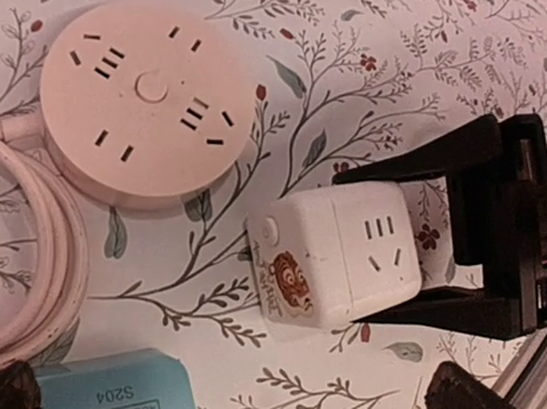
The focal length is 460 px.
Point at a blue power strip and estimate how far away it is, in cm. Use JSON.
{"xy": [119, 392], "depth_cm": 15.4}
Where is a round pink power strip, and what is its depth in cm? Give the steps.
Position in the image: (150, 103)
Edge pixels: (40, 104), (254, 104)
Apparent size = 254 - 40 = 214 px
Physical size ≈ 9.8 cm
Distance from the camera = focal length · physical size / apparent size = 460 · 9.8 / 214 = 21.1 cm
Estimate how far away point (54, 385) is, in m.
0.146
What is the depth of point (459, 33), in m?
0.353
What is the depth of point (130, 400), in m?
0.154
